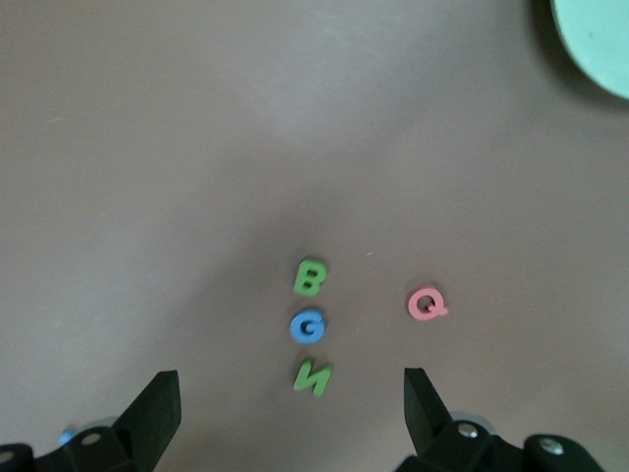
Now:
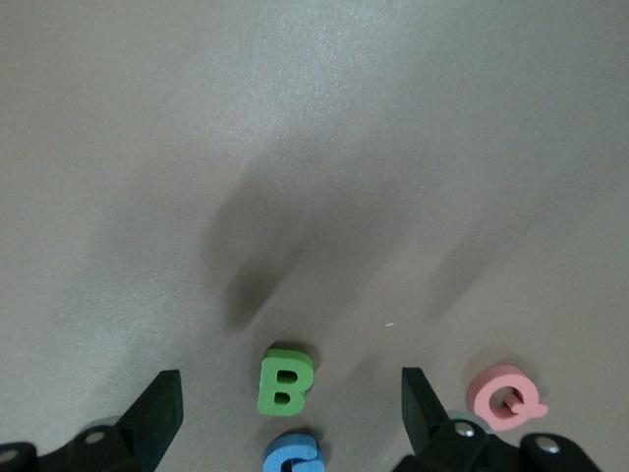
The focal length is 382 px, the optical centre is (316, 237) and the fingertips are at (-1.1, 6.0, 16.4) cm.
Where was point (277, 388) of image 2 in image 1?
[305, 279]
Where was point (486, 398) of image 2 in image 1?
[415, 301]
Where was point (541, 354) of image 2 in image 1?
[447, 280]
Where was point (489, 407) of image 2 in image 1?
[417, 307]
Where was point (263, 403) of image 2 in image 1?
[297, 287]
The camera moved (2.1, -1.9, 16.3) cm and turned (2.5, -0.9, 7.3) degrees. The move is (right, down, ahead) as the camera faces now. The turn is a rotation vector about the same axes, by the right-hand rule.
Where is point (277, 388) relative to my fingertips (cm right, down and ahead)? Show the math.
In image 1: (305, 279)
Lens distortion: small
Corrected for the turn = (305, 279) rotated by (-2.5, 0.9, -7.3) degrees = (317, 297)
Parallax in y = 297 - 388 = -91 px
Pixels from centre = 297 - 237 = 60 px
Depth = (focal length * move down - pixels from centre * move ahead) / parallax = (382 * (-1.9) - 60 * 16.3) / (-91) = (-725.8 - 978) / (-91) = -1703.8 / (-91) = 18.7 cm
Right of the camera = (x - centre x) * depth / focal length = (277 - 316) * 18.7 / 382 = -1.9 cm
Down from the camera = (y - centre y) * depth / focal length = (388 - 237) * 18.7 / 382 = 7.4 cm
Offset = (right, down, depth) - fingertips = (-1.9, 7.4, 18.7) - (-1.1, 6.0, 16.4) = (-0.8, 1.4, 2.3) cm
Between the fingers? no
